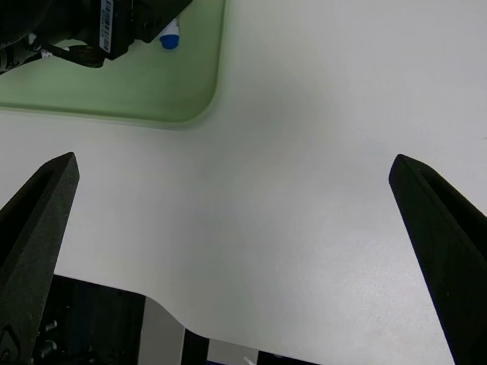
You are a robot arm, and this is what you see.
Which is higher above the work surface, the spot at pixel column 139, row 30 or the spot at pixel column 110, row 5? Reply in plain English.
The one that's higher is the spot at pixel column 110, row 5.
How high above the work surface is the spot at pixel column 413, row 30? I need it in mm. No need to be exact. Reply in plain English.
The spot at pixel column 413, row 30 is 0 mm above the work surface.
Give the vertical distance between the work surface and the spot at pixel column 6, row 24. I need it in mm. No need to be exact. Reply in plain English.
Relative to the work surface, the height of the spot at pixel column 6, row 24 is 142 mm.
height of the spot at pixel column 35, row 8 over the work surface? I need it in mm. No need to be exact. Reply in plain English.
Measured up from the work surface, the spot at pixel column 35, row 8 is at 137 mm.
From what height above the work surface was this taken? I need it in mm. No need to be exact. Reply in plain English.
The camera is 322 mm above the work surface.
